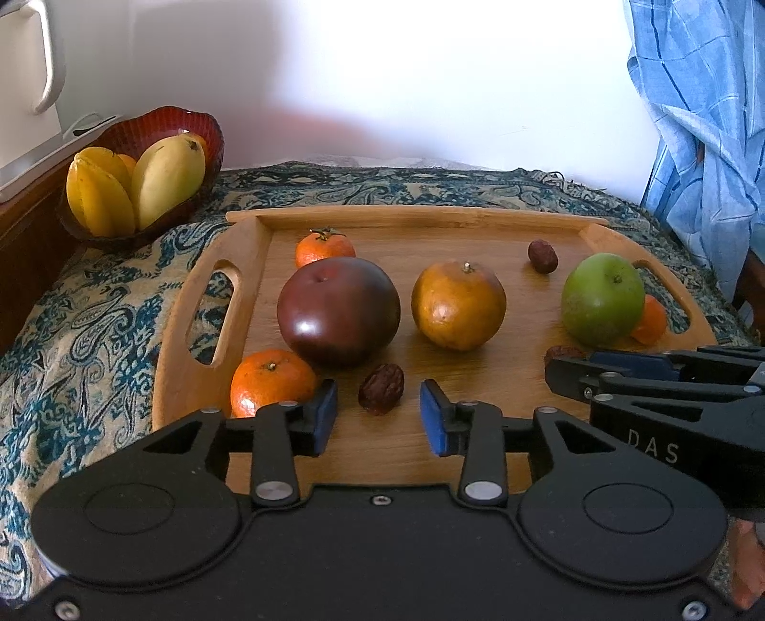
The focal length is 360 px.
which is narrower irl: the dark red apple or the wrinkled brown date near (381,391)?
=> the wrinkled brown date
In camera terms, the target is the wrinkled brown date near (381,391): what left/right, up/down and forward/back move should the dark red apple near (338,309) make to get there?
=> right by 0.8 in / down by 1.5 in / back by 0.2 in
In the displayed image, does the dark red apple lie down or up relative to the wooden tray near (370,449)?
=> up
